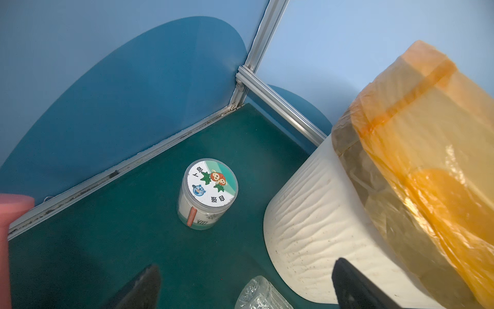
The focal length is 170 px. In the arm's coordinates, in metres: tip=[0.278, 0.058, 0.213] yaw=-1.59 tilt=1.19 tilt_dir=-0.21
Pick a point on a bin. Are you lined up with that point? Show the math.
Bin: at (321, 227)
Where the gripper would land if lowered vertically: (180, 295)
Offset right in the picture ≈ 0.127 m
Offset up in the picture ≈ 0.056 m
Picture right, in the arm's axes = (cos(yaw), sin(yaw)) = (cos(-1.59), sin(-1.59)) = (-0.019, -1.000)
Picture up, in the arm's axes = (-sin(yaw), cos(yaw)) = (1.000, -0.019)
Move = offset right × picture right + offset up × picture up = 0.127 × (-0.019, -1.000) + 0.056 × (1.000, -0.019) = (0.054, -0.128) m
Goal = tip + move = (0.278, 0.058) + (0.054, -0.128) = (0.332, -0.070) m
Length of the move = √(0.054² + (-0.128)²) = 0.139 m
Lined up (within 0.02 m)? 0.139 ≥ 0.02, so no
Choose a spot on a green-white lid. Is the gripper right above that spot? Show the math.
Green-white lid: at (208, 194)
Where the gripper would land if lowered vertically: (180, 295)
Offset right in the picture ≈ 0.000 m
Offset up in the picture ≈ 0.101 m
Picture right, in the arm's axes = (cos(yaw), sin(yaw)) = (cos(-1.59), sin(-1.59)) = (-0.019, -1.000)
Picture up, in the arm's axes = (-sin(yaw), cos(yaw)) = (1.000, -0.019)
Move = offset right × picture right + offset up × picture up = 0.000 × (-0.019, -1.000) + 0.101 × (1.000, -0.019) = (0.101, -0.002) m
Goal = tip + move = (0.278, 0.058) + (0.101, -0.002) = (0.379, 0.056) m
Length of the move = √(0.101² + (-0.002)²) = 0.101 m
Lined up (within 0.02 m)? 0.101 ≥ 0.02, so no
